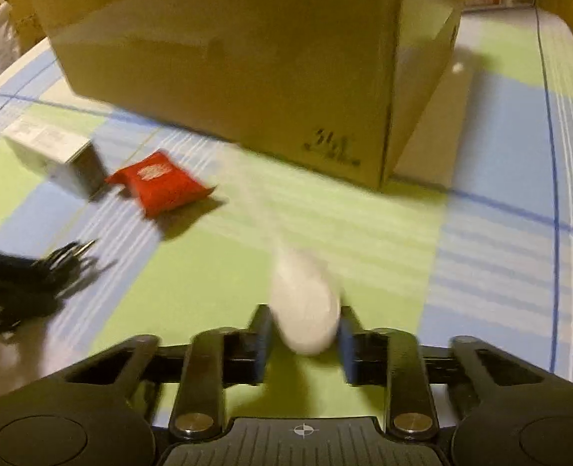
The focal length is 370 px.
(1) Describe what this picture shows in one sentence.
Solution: A black gripper reaches toward a white spoon on a striped green, white and blue cloth, with a cardboard box, a small red packet and other items nearby.
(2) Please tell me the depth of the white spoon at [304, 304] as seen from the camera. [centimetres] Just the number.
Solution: 13.8
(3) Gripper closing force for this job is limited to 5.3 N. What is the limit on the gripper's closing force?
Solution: The closing force is limited to 5.3 N.
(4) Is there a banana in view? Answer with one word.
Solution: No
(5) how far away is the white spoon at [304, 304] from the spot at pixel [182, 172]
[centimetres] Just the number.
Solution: 13.2
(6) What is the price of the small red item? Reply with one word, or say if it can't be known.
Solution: Unknown
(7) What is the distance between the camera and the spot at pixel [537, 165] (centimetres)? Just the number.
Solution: 22.3
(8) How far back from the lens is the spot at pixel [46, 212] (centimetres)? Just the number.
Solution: 24.0
